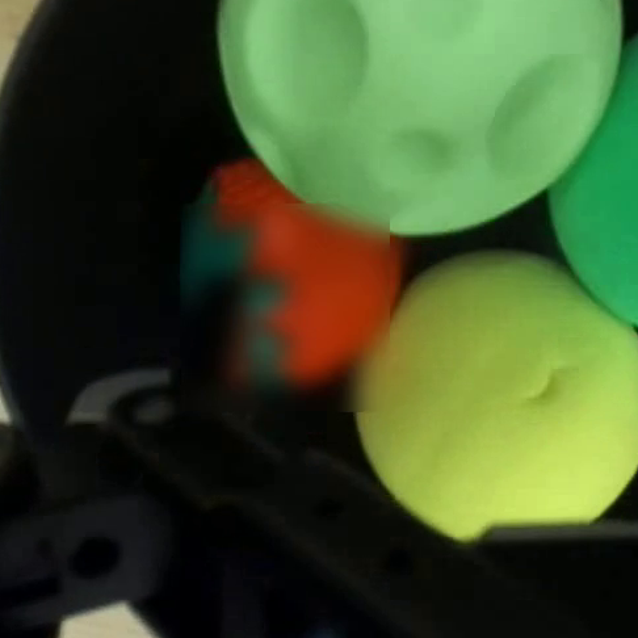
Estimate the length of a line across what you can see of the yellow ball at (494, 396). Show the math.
True size ≈ 5.6 cm
Edge pixels: (389, 332), (631, 480)
Apparent size = √((631 - 389)² + (480 - 332)²) = 284 px
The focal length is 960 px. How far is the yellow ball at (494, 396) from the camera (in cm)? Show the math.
Distance = focal length · true size / apparent size = 960 · 5.6 / 284 = 18.9 cm
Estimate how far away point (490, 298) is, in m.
0.186
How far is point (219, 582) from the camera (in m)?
0.098
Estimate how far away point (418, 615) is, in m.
0.076
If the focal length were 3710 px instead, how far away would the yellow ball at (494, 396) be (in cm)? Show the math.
Distance = focal length · true size / apparent size = 3710 · 5.6 / 284 = 73.2 cm
